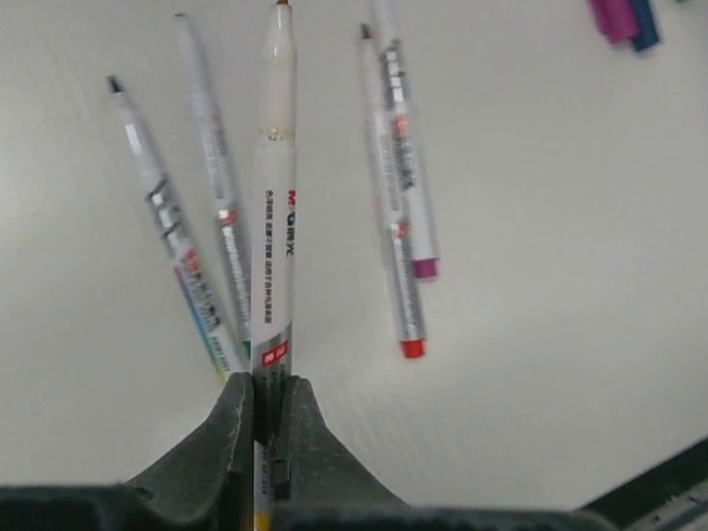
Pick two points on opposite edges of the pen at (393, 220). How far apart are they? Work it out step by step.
Physical span ≈ 13.6 cm
Edges: (365, 24), (414, 358)
Apparent span = √((414 - 365)² + (358 - 24)²) = 338 px
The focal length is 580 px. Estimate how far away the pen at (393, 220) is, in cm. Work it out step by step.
Depth = focal length × physical span / apparent span = 580 × 13.6 / 338 = 23.3 cm
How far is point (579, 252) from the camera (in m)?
0.264
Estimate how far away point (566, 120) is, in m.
0.260
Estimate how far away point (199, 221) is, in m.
0.219
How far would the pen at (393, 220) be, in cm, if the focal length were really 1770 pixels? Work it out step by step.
Depth = focal length × physical span / apparent span = 1770 × 13.6 / 338 = 71.2 cm
